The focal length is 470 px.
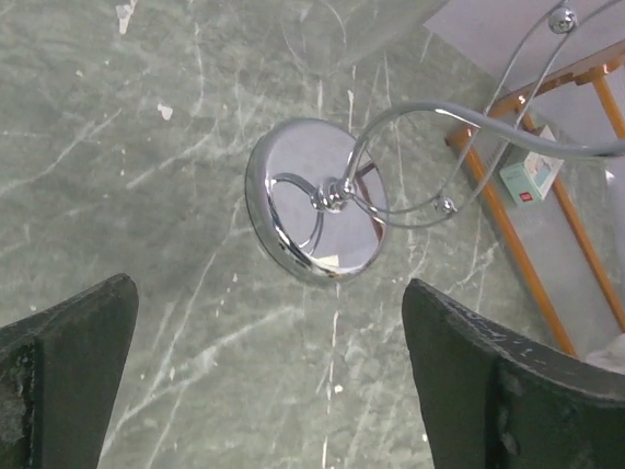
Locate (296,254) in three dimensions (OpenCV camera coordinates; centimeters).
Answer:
(-1.3, 1.6, 37.6)

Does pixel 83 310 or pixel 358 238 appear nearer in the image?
pixel 83 310

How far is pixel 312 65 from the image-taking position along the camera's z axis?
457mm

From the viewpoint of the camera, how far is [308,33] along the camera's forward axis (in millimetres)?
463

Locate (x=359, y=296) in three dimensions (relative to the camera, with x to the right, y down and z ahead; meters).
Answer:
(0.042, 0.055, 0.428)

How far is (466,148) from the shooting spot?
0.555 metres

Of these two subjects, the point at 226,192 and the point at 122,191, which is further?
the point at 226,192

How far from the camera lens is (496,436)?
0.276ft

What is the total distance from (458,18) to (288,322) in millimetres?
450

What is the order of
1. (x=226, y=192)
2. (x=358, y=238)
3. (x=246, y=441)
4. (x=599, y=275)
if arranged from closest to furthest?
(x=246, y=441), (x=226, y=192), (x=358, y=238), (x=599, y=275)

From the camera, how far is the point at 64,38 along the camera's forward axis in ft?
1.021

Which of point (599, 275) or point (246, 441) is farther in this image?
point (599, 275)

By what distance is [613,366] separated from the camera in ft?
1.392

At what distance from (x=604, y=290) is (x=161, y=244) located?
2.141 ft

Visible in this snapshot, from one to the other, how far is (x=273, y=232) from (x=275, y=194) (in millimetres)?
30

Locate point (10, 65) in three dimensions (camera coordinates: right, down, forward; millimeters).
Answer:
(-192, -108, 287)

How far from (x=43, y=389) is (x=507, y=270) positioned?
0.575 meters

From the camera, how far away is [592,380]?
0.074 metres

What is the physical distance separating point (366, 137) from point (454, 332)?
0.282m

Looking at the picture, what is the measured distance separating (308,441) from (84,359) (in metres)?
0.290

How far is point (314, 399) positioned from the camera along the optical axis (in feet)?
1.231

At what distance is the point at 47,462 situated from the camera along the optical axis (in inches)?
3.62

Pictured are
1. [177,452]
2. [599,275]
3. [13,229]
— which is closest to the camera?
[13,229]
